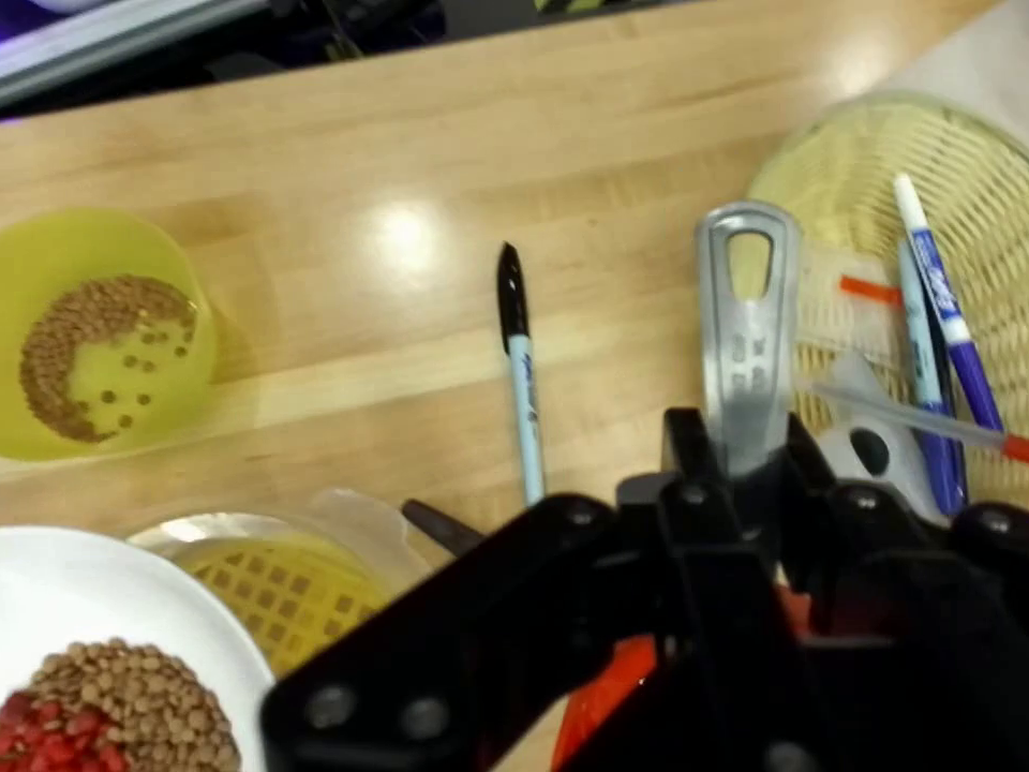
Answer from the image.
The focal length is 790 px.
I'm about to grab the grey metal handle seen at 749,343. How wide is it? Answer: 0.7 in
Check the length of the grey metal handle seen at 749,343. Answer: 2.1 in
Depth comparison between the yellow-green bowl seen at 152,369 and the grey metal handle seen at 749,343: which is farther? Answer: The yellow-green bowl
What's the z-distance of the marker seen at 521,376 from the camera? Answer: 14.8 in
